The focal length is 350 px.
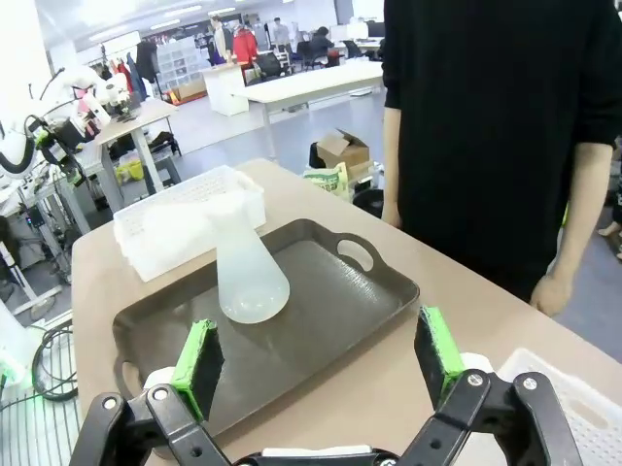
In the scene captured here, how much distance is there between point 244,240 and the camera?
0.426 metres

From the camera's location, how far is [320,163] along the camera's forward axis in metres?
2.534

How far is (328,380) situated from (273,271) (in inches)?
6.36

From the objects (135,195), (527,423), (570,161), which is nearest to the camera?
(527,423)

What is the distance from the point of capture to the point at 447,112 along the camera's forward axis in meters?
0.469

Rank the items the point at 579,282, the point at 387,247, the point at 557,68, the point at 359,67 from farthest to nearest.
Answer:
the point at 359,67 → the point at 579,282 → the point at 387,247 → the point at 557,68

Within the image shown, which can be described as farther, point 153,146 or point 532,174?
point 153,146

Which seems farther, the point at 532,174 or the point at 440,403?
the point at 532,174

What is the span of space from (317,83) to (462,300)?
190.4 cm

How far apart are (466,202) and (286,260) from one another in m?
0.310

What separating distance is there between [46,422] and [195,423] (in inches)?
28.61

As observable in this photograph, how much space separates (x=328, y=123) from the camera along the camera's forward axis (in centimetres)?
424.8

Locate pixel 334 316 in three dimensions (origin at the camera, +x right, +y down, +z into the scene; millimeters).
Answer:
(31, 101, 473)

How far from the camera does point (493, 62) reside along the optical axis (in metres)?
0.378

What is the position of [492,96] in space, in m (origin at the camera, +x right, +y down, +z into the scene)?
(0.244, -0.197, 0.404)

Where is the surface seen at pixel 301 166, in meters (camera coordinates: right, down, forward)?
(-0.094, -0.709, 3.234)

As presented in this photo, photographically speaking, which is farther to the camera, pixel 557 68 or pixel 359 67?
pixel 359 67

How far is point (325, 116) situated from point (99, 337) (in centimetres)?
446.0

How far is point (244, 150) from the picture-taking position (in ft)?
12.855

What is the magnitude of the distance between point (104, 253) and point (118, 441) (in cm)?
76.5

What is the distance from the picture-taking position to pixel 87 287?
61.3 centimetres

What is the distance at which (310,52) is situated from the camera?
208.55 inches

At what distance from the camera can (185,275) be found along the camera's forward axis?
605mm
